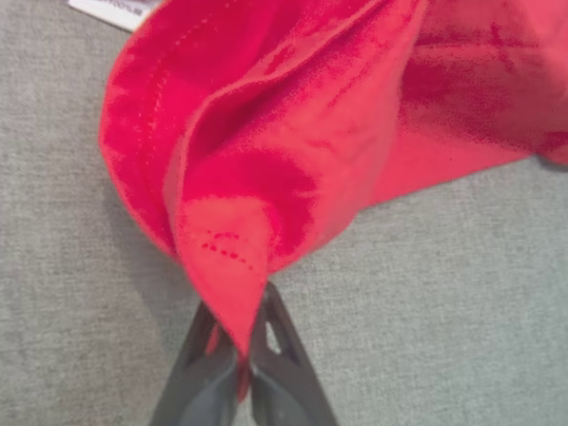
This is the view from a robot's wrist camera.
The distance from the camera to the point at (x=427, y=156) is 17.4 centimetres.
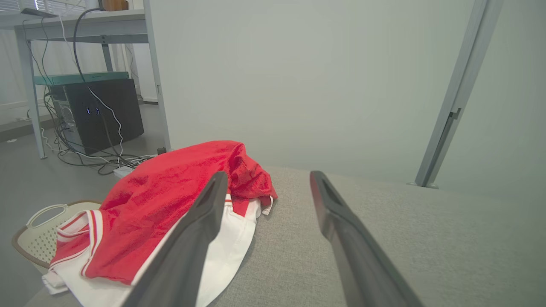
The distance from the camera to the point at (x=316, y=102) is 69.0 centimetres.
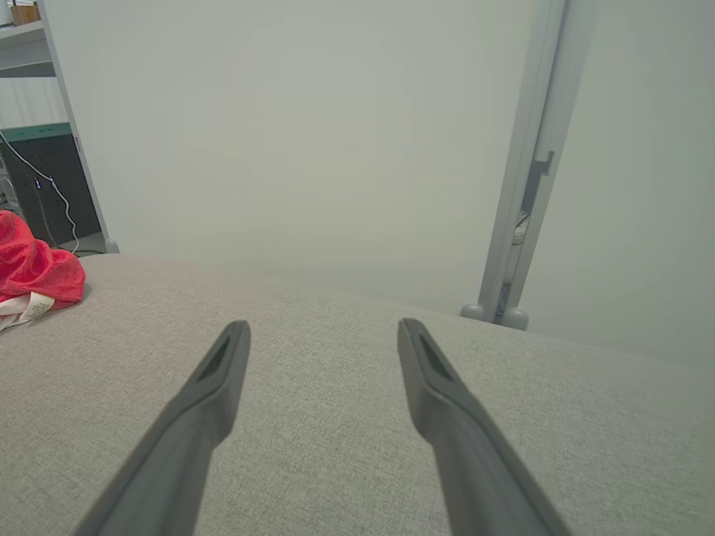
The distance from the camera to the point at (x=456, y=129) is 58.9 centimetres.
